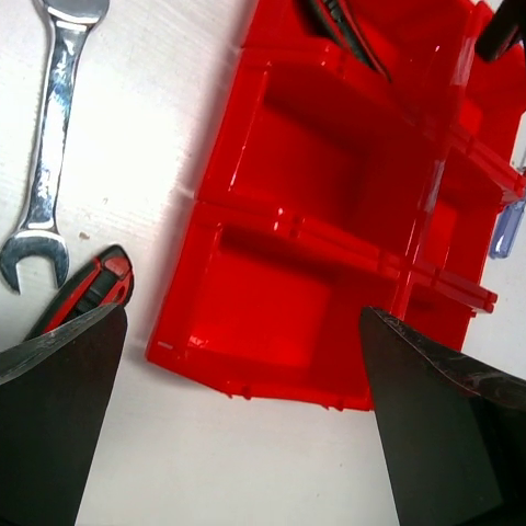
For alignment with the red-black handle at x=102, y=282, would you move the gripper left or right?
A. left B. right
A. left
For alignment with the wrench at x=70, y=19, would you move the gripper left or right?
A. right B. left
B. left
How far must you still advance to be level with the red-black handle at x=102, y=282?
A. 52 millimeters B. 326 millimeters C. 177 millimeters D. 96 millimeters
D. 96 millimeters
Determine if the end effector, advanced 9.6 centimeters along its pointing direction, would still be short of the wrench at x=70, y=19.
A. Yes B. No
A. Yes
